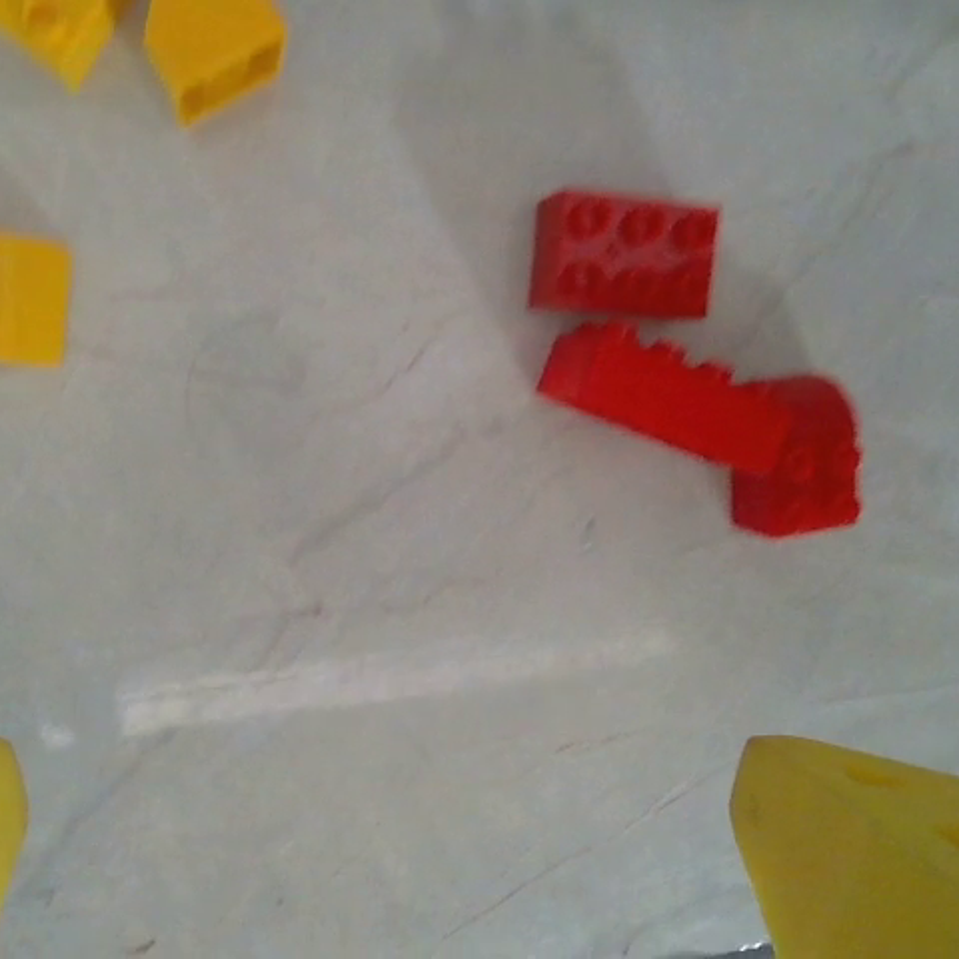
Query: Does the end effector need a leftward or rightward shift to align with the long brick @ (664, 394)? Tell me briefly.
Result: Right.
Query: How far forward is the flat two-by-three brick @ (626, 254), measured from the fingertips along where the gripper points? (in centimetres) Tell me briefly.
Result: I'd say 15.5cm.
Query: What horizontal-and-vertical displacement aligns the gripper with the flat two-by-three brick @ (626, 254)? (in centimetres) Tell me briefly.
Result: Slide 7.0cm right and 3.4cm up.
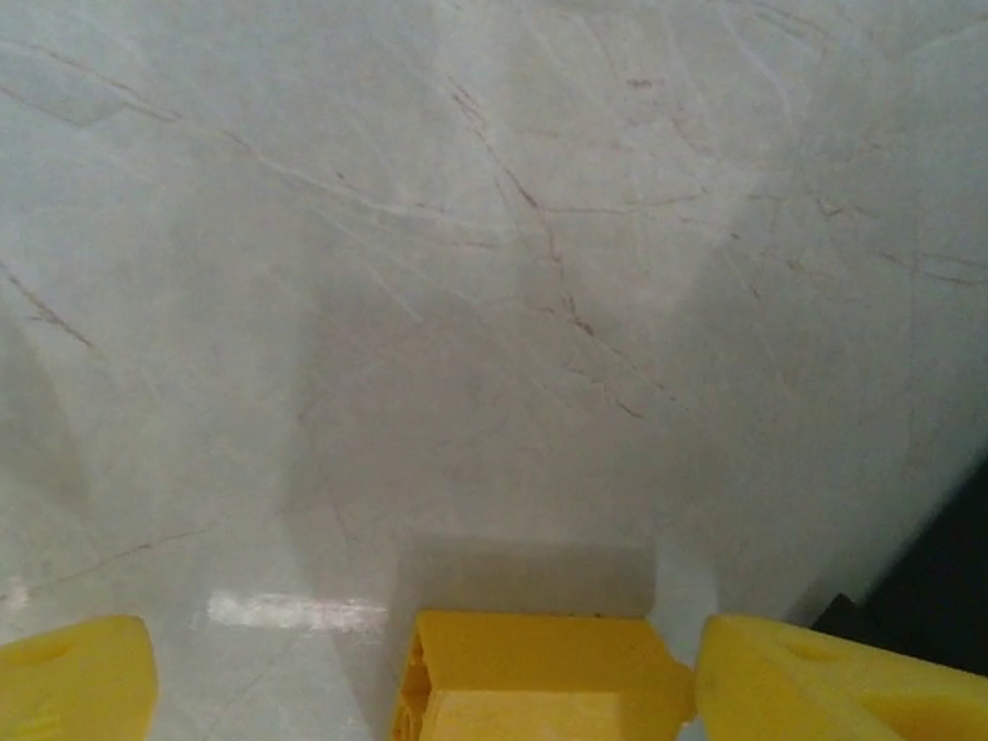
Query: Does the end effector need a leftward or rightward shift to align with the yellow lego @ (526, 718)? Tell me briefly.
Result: Right.
